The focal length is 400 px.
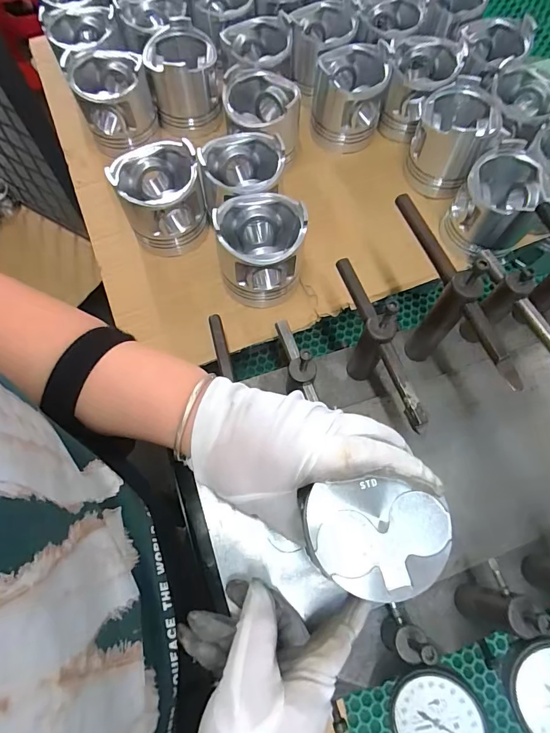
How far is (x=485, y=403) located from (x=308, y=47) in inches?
18.47

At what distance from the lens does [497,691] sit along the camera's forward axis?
0.389m

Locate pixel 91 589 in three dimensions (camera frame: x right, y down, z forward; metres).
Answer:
(-0.077, 0.093, 0.167)

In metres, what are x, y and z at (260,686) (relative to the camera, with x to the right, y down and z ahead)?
(-0.007, 0.166, 0.207)

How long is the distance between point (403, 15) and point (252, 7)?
201 mm

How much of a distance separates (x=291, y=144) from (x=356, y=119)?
0.083 metres

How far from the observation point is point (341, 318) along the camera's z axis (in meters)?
0.533

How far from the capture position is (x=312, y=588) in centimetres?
29.4

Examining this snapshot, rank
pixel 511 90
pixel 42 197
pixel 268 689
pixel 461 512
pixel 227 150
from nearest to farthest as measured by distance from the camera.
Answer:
pixel 268 689
pixel 461 512
pixel 227 150
pixel 511 90
pixel 42 197

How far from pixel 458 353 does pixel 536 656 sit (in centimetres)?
24.3

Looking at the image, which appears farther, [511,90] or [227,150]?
[511,90]

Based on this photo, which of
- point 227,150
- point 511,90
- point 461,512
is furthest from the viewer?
point 511,90

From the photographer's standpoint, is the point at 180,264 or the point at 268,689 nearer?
the point at 268,689

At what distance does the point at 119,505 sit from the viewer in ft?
0.789

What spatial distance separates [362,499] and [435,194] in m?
0.408

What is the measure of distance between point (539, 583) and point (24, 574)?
323mm

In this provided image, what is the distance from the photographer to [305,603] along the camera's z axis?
11.42 inches

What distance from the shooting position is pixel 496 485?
334 millimetres

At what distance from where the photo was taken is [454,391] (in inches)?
14.31

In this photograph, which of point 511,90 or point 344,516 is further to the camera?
point 511,90

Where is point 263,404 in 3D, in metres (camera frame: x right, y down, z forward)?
(-0.007, 0.025, 0.259)

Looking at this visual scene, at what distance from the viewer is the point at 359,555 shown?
0.225 m

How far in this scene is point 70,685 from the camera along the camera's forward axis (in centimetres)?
12.8
